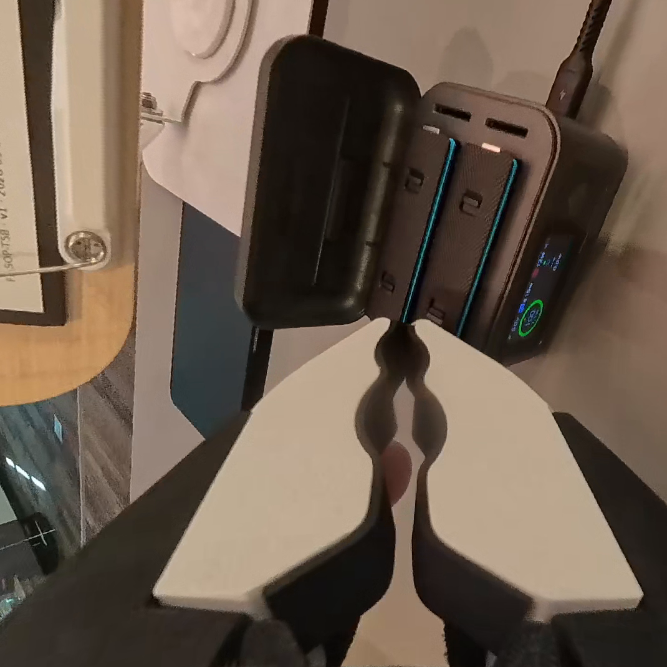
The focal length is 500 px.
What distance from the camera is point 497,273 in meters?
0.129

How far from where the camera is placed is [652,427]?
144 mm

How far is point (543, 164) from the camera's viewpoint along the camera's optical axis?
0.116 meters

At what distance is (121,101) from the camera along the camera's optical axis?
0.571 feet

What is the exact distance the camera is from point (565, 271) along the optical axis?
0.147 m

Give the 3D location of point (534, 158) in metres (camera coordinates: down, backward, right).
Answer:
(-0.042, -0.117, 0.050)

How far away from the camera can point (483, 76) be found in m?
0.178

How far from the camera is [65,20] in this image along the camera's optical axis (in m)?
0.152

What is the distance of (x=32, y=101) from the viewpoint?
0.174 m

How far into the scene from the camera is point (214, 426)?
14.55 inches
